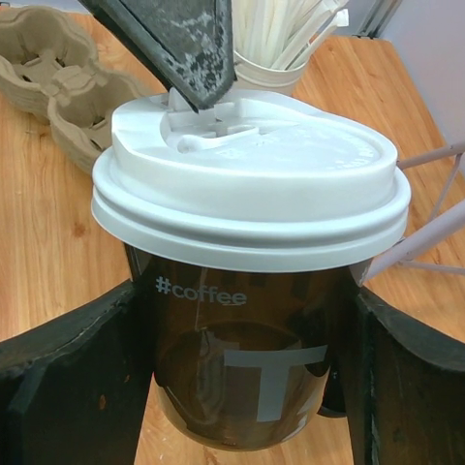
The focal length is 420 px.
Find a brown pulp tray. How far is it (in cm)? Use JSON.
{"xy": [36, 50], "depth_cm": 47.0}
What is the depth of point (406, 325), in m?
0.09
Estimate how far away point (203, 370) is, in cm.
11.3
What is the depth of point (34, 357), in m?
0.07
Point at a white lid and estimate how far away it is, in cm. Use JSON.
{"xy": [255, 184], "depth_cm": 8.2}
